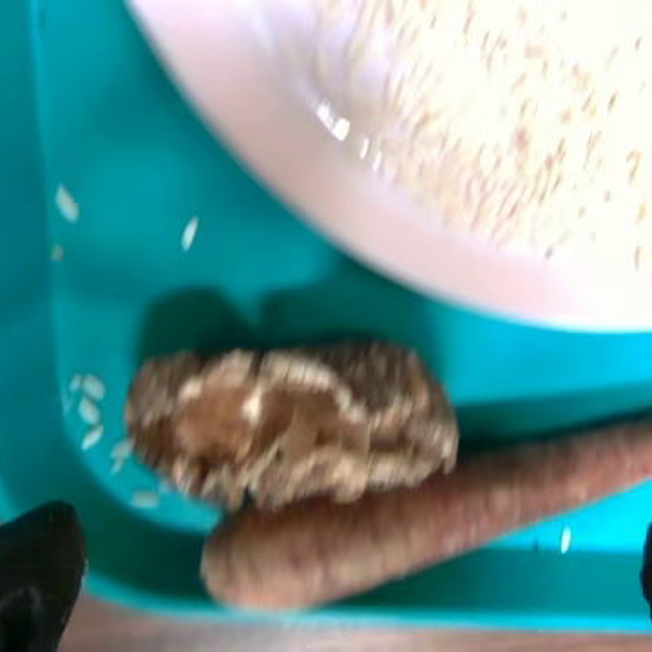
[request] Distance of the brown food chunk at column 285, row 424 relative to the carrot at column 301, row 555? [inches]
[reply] Roughly 1.2 inches.
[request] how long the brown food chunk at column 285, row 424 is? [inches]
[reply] Roughly 2.7 inches.
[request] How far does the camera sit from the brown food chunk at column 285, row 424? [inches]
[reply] Roughly 4.7 inches.
